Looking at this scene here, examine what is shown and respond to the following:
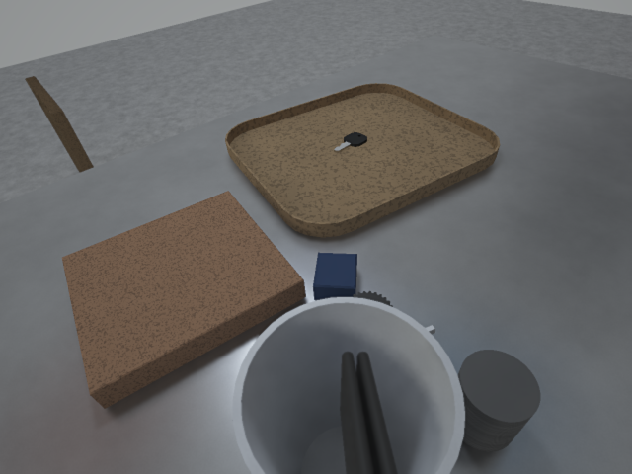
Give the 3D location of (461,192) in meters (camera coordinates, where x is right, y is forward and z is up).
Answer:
(0.144, 0.375, 0.045)

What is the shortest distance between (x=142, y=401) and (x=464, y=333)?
0.712 ft

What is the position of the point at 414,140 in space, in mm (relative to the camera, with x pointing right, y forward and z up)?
(116, 446, 113)

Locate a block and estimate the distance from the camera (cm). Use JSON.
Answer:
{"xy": [335, 276], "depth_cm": 28.2}

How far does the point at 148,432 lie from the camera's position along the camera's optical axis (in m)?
0.227

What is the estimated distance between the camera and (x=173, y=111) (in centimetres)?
250.2

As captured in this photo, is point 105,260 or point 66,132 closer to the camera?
point 105,260

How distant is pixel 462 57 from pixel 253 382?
66.7cm

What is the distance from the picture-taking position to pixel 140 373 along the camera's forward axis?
0.782 feet

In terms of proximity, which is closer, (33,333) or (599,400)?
(599,400)

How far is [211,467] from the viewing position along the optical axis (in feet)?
0.692

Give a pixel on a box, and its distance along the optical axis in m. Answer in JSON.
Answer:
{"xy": [173, 293], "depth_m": 0.276}

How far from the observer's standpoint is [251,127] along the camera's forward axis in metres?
0.490

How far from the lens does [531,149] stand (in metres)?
0.422

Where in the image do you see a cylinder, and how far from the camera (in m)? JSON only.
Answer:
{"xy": [496, 398], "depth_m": 0.188}

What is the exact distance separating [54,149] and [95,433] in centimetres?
251.0

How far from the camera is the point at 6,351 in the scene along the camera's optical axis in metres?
0.274

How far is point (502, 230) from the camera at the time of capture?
0.332m

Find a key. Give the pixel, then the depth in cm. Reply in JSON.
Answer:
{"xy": [352, 141], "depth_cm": 44.7}

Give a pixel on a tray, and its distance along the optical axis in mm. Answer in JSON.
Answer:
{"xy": [363, 171], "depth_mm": 407}

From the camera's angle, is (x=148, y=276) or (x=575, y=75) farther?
(x=575, y=75)

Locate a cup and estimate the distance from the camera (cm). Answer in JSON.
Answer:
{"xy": [307, 390], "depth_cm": 18.7}

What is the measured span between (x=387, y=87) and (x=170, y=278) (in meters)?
0.412
